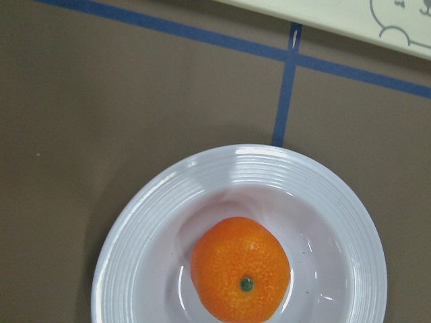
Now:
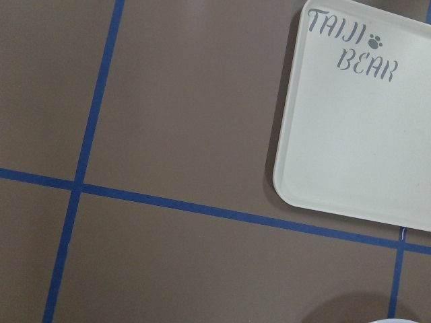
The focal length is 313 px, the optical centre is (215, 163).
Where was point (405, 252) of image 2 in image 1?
[296, 67]
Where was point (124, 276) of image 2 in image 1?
out of view
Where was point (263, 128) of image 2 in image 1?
out of view
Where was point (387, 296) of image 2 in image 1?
[266, 131]
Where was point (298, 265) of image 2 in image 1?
[118, 74]
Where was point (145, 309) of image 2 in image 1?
out of view
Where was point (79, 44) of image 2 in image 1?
out of view
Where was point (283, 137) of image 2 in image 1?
out of view
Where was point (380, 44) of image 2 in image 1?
out of view
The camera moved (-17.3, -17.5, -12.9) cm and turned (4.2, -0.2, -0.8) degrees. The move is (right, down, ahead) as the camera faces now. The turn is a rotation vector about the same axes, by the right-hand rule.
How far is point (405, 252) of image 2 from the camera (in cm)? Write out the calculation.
Same point in image 1: (296, 67)
Lens distortion: small
Corrected for the turn = (296, 67) rotated by (-4.2, 0.2, 0.8) degrees = (297, 93)
Disparity in y = 93 - 252 = -159 px
Pixels from centre = 93 - 163 = -70 px
Depth = (focal length * move down - pixels from centre * move ahead) / disparity = (313 * (-17.5) - (-70) * (-12.9)) / (-159) = (-5477.5 - 903) / (-159) = -6380.5 / (-159) = 40.1 cm
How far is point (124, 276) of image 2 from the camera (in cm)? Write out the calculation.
Same point in image 1: out of view, so can't triangulate
Depth by eye: about 34.3 cm
